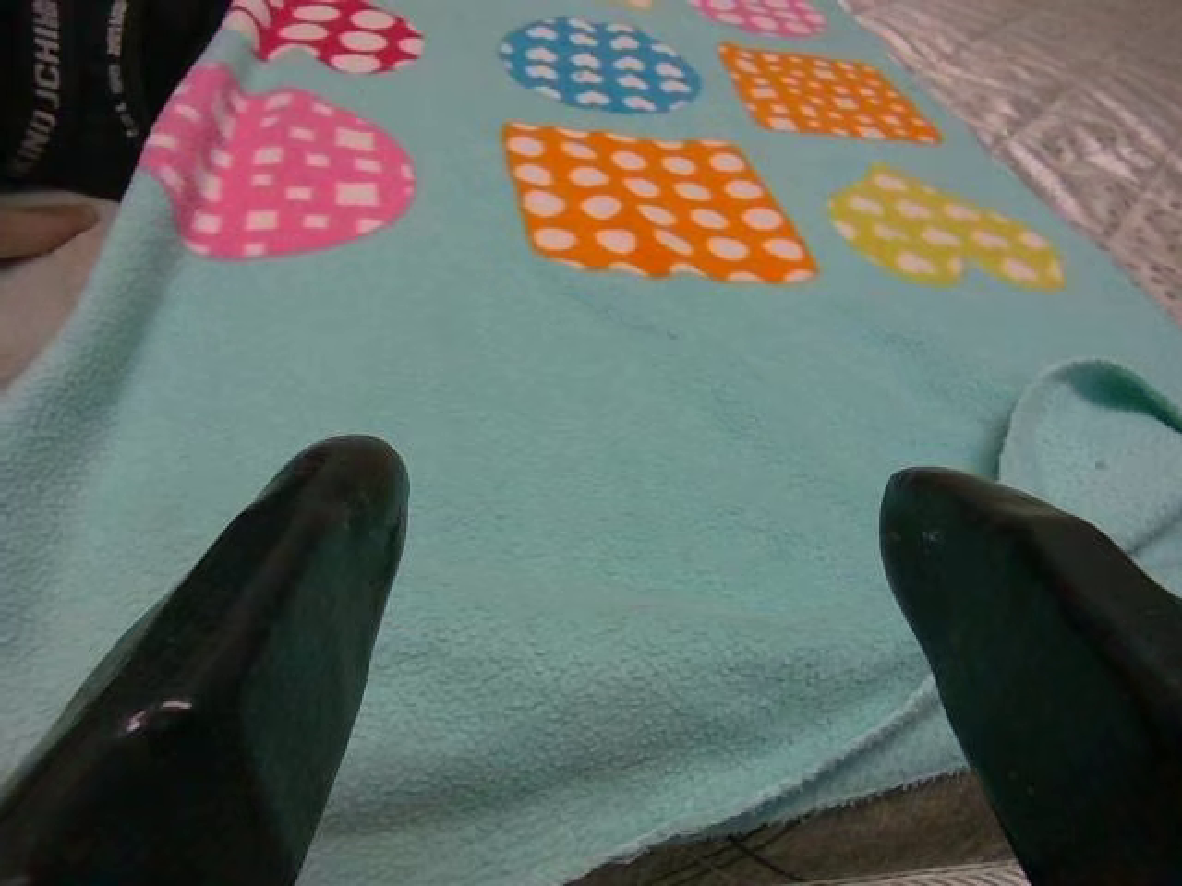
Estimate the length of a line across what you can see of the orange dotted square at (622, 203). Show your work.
Physical span ≈ 13.5 cm
Endpoints: (518, 194), (784, 217)
Span in pixels = √((784 - 518)² + (217 - 194)²) = 267 px
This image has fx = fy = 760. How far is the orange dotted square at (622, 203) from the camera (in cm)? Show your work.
Distance from the camera = focal length · physical span / span in pixels = 760 · 13.5 / 267 = 38.4 cm
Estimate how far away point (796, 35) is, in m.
0.602
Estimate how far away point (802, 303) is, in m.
0.331
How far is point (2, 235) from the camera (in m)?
0.792
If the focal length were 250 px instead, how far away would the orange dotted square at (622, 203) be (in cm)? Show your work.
Distance from the camera = focal length · physical span / span in pixels = 250 · 13.5 / 267 = 12.6 cm
